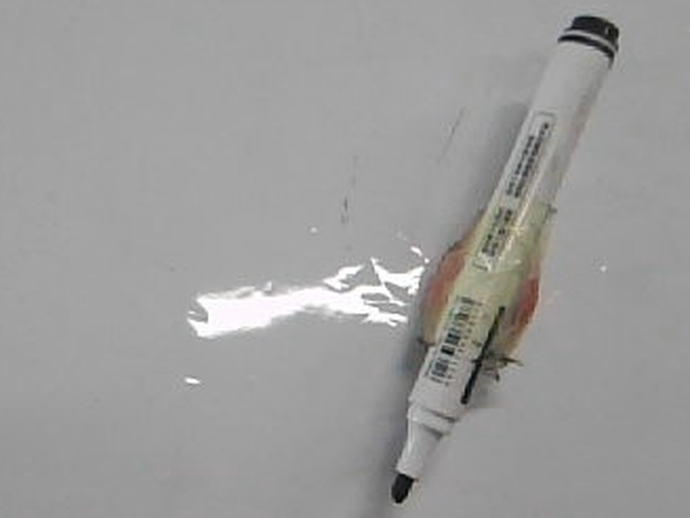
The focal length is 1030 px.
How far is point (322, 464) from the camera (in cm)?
29.0
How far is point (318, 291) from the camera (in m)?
0.292
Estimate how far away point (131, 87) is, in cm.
28.8
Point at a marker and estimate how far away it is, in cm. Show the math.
Location: (482, 291)
Opposite edges: (400, 502), (594, 17)
Size in pixels = √((594 - 400)² + (502 - 17)²) = 522 px
True size ≈ 13.8 cm
Distance = focal length × true size / size in pixels = 1030 × 13.8 / 522 = 27.2 cm
